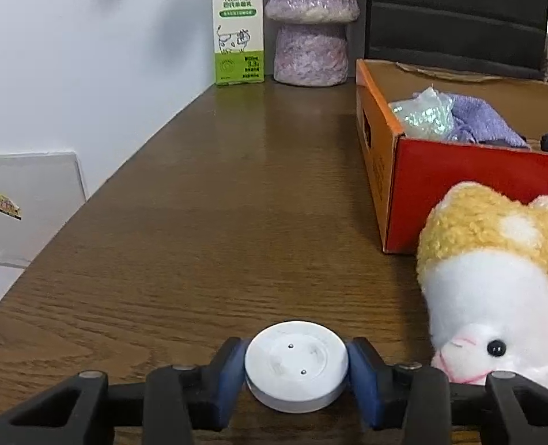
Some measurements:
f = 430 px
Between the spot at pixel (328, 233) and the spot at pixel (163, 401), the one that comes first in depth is the spot at pixel (163, 401).
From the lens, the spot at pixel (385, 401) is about 4 in away.
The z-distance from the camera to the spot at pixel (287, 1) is 21 in.
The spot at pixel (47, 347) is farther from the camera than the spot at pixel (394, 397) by 4 in.
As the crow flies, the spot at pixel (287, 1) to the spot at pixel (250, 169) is 12 in.
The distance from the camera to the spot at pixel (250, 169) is 14 in.
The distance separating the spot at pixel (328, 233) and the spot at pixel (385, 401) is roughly 7 in.
